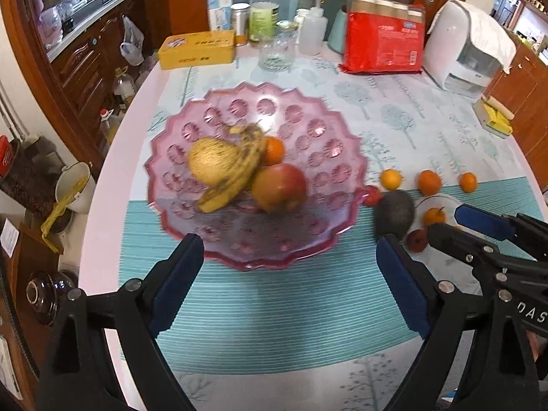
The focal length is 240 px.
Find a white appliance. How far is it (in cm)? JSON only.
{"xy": [463, 70], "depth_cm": 50.1}
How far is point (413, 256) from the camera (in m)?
0.297
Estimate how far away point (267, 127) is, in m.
0.368
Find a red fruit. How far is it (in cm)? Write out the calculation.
Pixel: (279, 189)
Opposite edges: (251, 191), (306, 184)
Size in the image = √((306 − 251)² + (191 − 184)²) = 55 px
Real size ≈ 6.6 cm
Distance from the camera = focal length × real size / size in the image = 240 × 6.6 / 55 = 28.8 cm
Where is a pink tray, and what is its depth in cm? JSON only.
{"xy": [245, 237], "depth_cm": 25.5}
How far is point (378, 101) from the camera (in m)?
0.489
